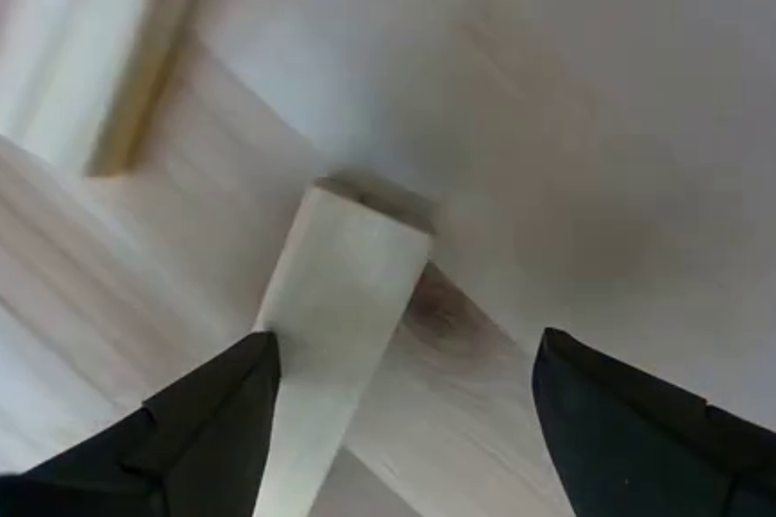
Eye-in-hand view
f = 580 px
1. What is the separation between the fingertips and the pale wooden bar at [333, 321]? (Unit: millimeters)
15 millimeters.
